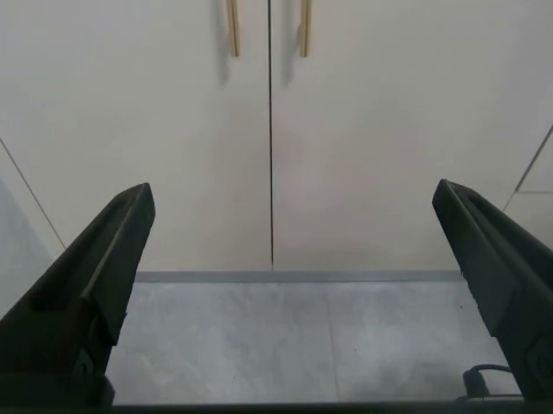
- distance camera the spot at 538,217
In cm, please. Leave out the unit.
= 67.5
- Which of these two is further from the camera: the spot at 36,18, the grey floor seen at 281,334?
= grey floor seen at 281,334
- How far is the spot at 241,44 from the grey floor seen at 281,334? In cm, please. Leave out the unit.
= 58.0
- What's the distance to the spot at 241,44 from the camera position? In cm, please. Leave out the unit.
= 46.2
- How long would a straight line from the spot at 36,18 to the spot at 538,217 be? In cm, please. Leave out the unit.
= 82.8
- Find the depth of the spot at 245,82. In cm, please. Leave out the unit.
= 49.7
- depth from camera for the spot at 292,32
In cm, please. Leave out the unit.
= 45.4
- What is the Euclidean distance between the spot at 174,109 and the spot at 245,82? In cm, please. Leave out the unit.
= 11.0
